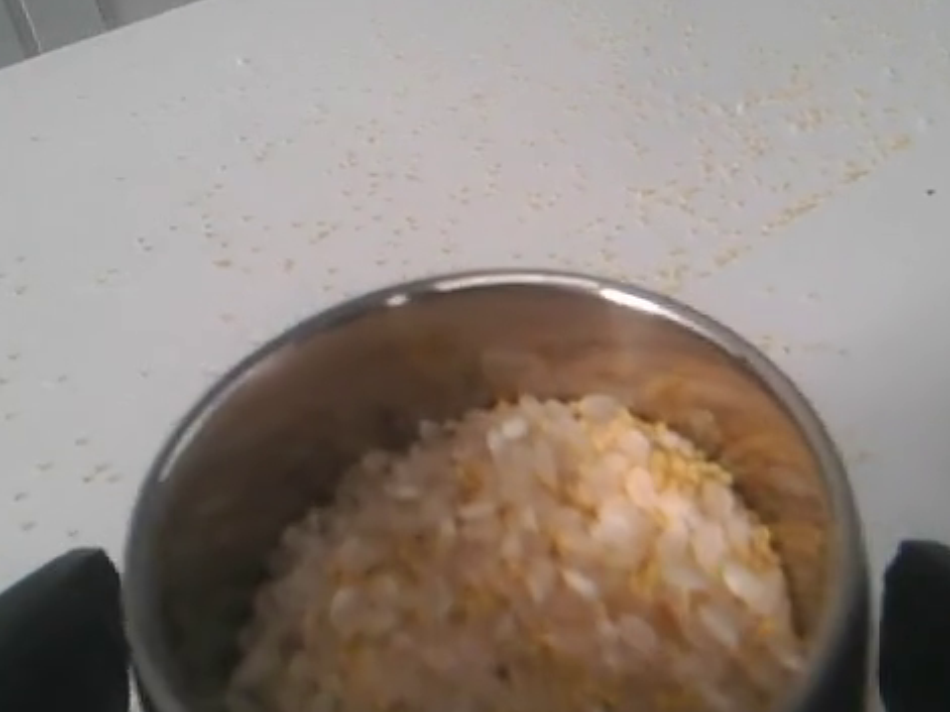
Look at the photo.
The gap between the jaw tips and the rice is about 0.3 inches.
